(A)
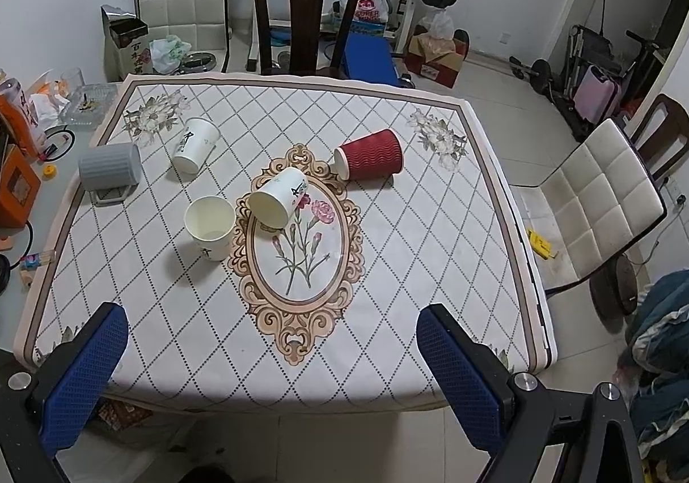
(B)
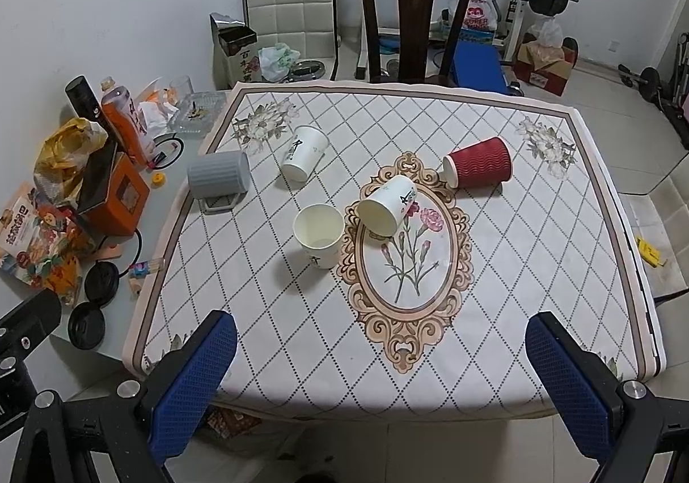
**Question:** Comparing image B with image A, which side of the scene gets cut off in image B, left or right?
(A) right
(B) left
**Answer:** A

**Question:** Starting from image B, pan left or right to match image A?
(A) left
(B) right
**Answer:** B

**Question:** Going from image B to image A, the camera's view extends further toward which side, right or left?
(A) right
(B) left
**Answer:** A

